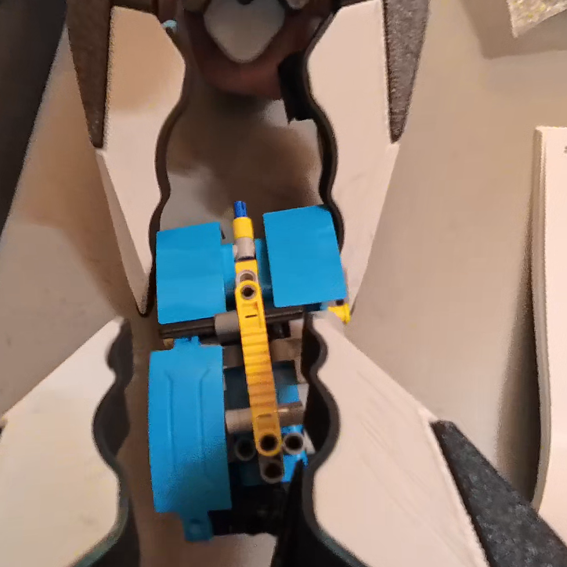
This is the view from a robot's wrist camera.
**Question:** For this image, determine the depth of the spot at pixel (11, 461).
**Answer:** approx. 2.9 in

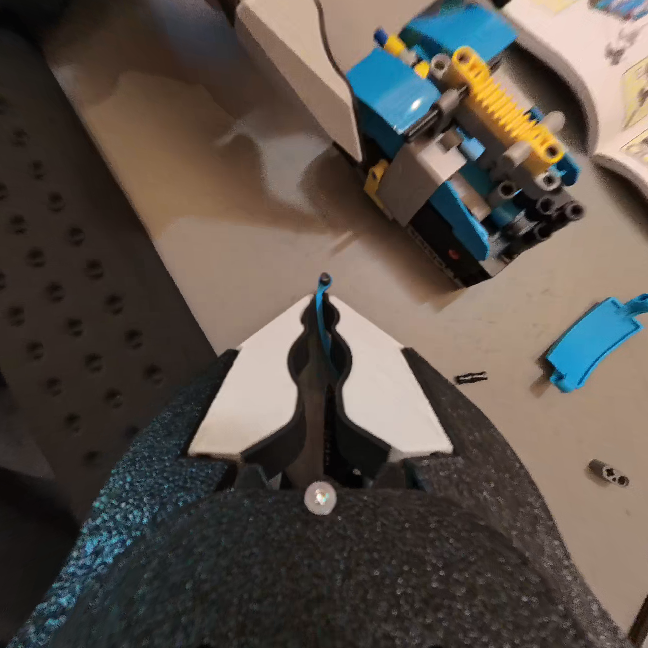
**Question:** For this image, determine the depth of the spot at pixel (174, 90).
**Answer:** approx. 6.8 in

